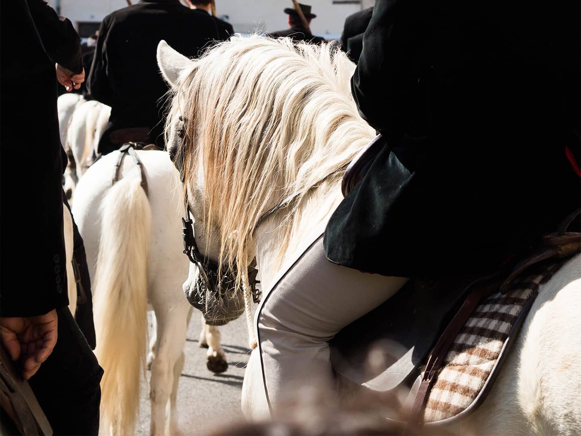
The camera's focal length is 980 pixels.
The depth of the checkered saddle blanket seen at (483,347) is 214.6 centimetres.
